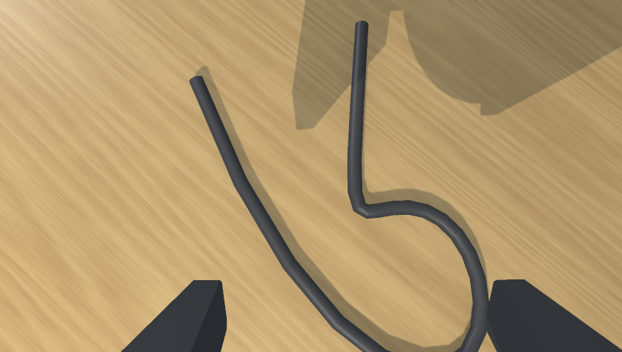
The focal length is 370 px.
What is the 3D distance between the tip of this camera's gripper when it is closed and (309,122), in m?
0.10

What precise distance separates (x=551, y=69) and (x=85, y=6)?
0.762ft

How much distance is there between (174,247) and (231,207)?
0.03m

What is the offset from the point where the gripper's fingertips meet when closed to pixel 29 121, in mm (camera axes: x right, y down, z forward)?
(-137, -56, 72)

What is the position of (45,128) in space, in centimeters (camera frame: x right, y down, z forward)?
(-11.8, -2.1, 16.6)

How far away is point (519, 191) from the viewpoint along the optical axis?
0.17 metres

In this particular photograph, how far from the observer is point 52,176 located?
162 mm

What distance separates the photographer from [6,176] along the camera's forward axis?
0.526 feet

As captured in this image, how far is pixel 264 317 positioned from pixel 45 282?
90 millimetres

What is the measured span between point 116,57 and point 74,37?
23 millimetres

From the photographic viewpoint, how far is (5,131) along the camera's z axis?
16.5 cm

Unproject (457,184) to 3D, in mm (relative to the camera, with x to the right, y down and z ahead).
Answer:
(68, 4, 172)

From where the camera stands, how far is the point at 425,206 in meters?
0.16

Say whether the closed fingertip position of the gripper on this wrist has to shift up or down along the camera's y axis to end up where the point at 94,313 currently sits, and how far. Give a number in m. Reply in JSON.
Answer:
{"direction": "down", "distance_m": 0.024}

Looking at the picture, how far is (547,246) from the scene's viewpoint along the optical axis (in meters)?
0.17

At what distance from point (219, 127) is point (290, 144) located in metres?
0.03

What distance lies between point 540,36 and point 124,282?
0.23m

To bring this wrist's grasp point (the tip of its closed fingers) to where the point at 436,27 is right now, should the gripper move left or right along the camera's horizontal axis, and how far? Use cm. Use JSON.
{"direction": "right", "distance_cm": 5.2}

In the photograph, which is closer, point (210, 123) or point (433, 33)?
point (210, 123)

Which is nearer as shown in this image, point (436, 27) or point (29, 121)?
point (29, 121)

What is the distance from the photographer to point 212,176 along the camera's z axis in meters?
0.17

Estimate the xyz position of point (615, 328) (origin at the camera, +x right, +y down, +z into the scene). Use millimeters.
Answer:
(132, 66, 162)

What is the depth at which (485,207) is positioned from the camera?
0.559ft

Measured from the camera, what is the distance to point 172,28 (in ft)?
0.59
